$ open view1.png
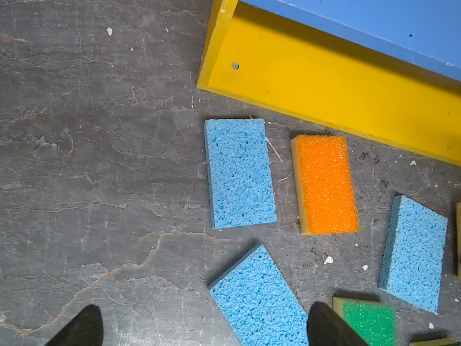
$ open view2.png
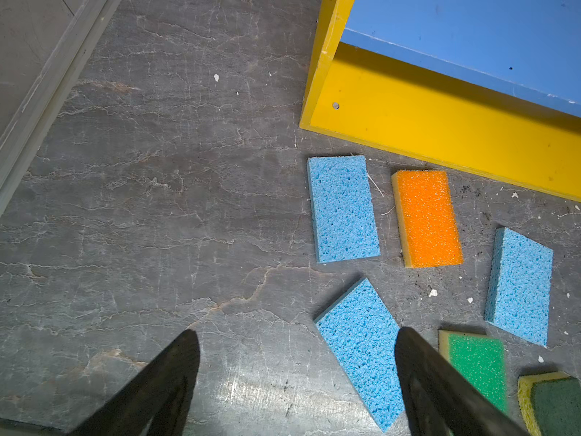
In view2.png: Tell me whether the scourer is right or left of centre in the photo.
Right

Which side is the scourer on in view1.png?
Right

